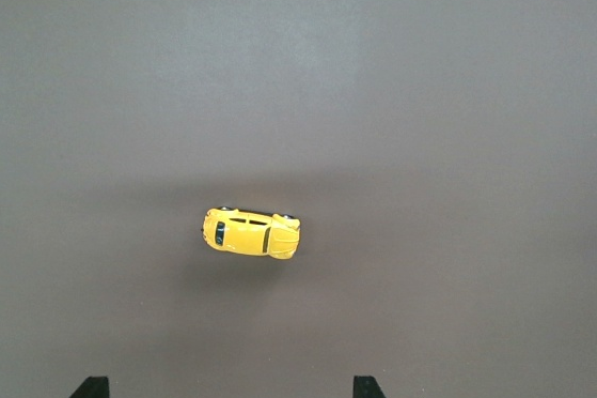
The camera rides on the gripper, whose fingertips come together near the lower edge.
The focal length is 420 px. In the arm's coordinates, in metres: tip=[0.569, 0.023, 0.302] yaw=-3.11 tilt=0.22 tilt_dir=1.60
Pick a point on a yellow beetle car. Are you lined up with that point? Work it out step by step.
Yellow beetle car: at (241, 231)
Spot straight below the gripper: (249, 200)
Error right in the picture ≈ -0.008 m
Error up in the picture ≈ -0.025 m
Picture right, in the arm's axes = (cos(yaw), sin(yaw)) = (cos(-3.11), sin(-3.11)) = (-1.000, -0.032)
Picture up, in the arm's axes = (-sin(yaw), cos(yaw)) = (0.032, -1.000)
Move = error right × picture right + error up × picture up = -0.008 × (-1.000, -0.032) + (-0.025) × (0.032, -1.000) = (0.007, 0.025) m
Goal = tip + move = (0.569, 0.023) + (0.007, 0.025) = (0.576, 0.048) m
Distance to move = √(0.007² + 0.025²) = 0.026 m
Lined up (within 0.02 m)? 0.026 ≥ 0.02, so no
